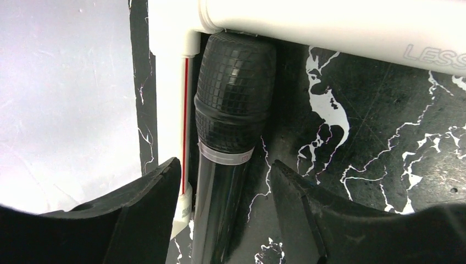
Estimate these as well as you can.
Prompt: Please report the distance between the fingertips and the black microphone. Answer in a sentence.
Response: The distance from the fingertips to the black microphone is 2.2 inches.

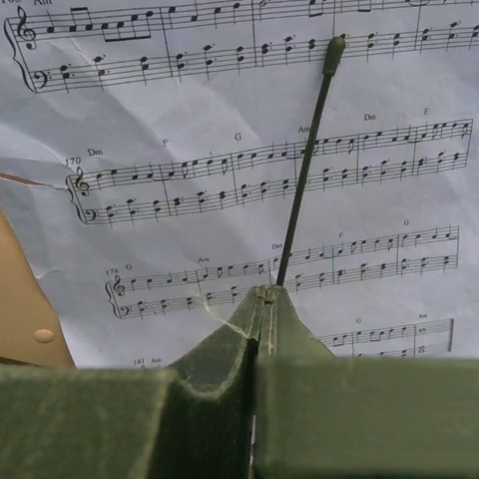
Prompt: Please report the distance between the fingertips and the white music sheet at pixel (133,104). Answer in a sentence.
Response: The distance from the fingertips to the white music sheet is 3.3 inches.

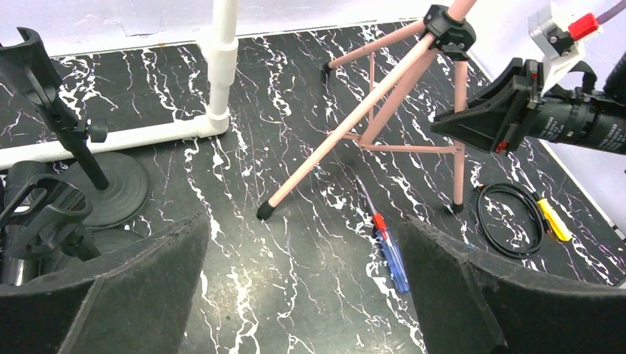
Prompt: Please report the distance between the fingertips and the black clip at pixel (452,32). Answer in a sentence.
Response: The distance from the fingertips to the black clip at pixel (452,32) is 11.2 inches.

